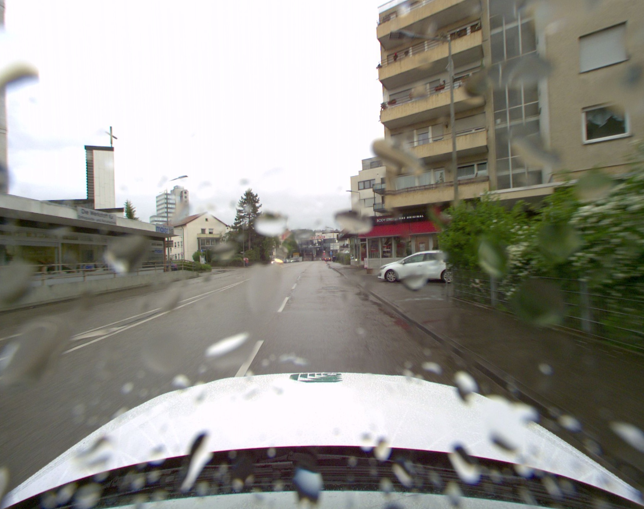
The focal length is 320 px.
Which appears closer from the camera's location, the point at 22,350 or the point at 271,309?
the point at 22,350

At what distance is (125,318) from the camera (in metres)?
8.14

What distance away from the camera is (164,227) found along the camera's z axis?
24129 mm

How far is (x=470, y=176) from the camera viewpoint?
2234 cm

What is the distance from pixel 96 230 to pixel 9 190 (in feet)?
16.4

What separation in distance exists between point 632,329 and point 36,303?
691 inches

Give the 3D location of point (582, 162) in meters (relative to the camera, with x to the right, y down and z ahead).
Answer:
(10.07, -3.54, 12.72)

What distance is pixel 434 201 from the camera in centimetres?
1915

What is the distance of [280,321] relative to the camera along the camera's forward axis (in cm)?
750

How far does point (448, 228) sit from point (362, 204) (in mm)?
42527

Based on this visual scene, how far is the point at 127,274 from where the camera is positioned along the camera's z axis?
71.1ft

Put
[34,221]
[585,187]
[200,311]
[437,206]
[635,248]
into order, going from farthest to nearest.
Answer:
[437,206] → [34,221] → [200,311] → [585,187] → [635,248]

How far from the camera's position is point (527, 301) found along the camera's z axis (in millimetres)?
6701

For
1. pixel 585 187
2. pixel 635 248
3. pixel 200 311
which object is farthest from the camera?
pixel 200 311

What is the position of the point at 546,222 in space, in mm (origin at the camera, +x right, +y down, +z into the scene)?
(3803, -531, 5562)

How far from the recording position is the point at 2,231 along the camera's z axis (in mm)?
12803

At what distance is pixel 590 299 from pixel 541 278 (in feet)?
4.77

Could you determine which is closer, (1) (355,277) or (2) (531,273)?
(2) (531,273)

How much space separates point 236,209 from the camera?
6952 cm

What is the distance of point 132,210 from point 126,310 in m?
35.7

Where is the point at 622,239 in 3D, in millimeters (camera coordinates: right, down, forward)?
(3824, -188, 4208)

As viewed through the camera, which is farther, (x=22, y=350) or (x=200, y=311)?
(x=200, y=311)

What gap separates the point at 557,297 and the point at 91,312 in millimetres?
12012
